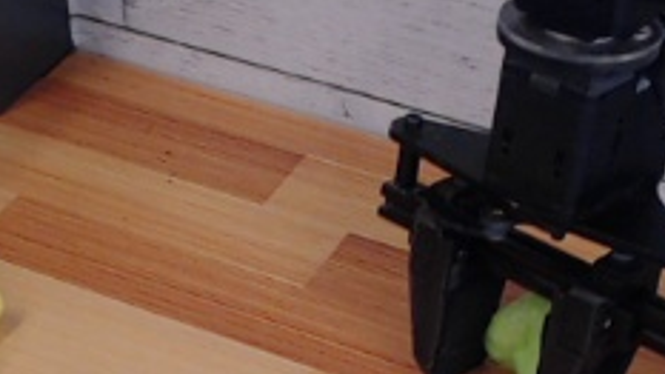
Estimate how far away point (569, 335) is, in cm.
44.6
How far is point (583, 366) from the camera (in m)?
0.45
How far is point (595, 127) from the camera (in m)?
0.42
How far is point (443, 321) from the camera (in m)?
0.48
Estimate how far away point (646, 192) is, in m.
0.45
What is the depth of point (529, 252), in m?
0.46
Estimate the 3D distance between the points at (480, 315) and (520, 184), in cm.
5.9
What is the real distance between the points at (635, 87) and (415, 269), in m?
0.08
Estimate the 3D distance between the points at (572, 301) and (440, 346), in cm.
5.3
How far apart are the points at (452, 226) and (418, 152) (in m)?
0.03
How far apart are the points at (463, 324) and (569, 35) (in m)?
0.10
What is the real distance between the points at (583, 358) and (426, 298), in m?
0.05
